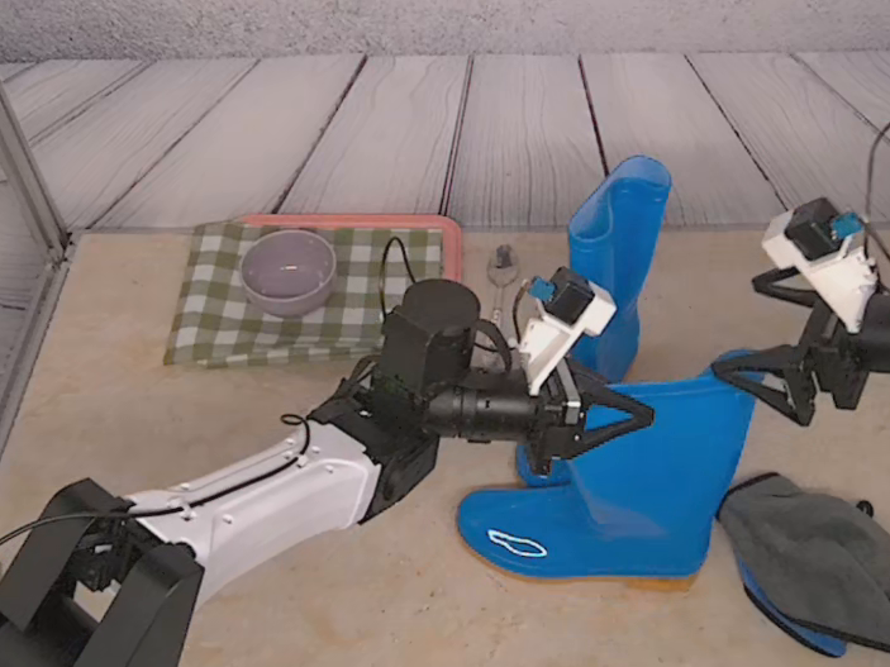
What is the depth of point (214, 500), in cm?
53.9
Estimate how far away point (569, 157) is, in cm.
118.6
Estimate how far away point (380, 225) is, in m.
1.234
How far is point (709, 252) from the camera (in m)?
1.212
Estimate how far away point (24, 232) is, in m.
1.218
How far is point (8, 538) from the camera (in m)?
0.466
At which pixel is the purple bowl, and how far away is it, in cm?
(281, 274), 114.2 cm
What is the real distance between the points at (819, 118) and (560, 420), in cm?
66.2
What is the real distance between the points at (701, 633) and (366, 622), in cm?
31.6
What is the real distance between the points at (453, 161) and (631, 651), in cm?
60.7
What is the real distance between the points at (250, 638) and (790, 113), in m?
0.840
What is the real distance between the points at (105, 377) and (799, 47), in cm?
87.0
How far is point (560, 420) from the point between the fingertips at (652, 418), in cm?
9.7
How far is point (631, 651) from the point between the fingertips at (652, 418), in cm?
26.3
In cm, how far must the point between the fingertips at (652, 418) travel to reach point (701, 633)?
27.1
